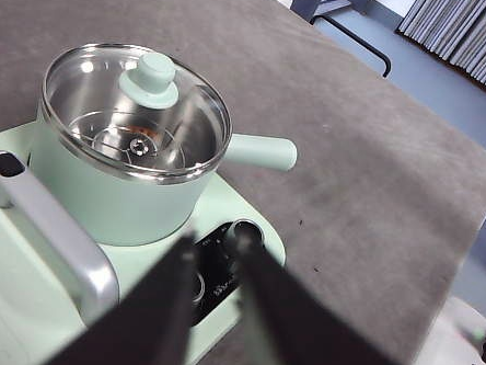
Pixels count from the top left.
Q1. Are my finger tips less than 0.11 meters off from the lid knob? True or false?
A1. False.

